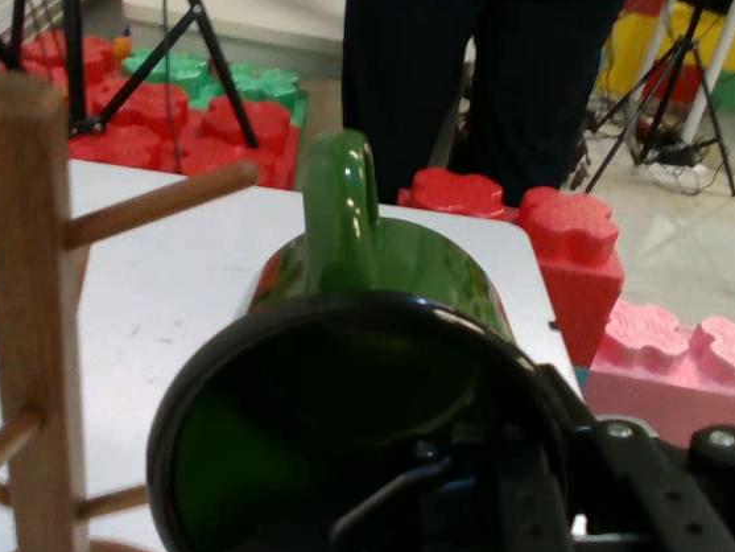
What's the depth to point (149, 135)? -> Approximately 107.4 centimetres.
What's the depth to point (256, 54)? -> Approximately 135.3 centimetres.
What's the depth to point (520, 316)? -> Approximately 73.9 centimetres.
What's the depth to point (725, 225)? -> Approximately 234.9 centimetres.
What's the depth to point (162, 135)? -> Approximately 111.1 centimetres.
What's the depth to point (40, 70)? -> Approximately 114.1 centimetres.
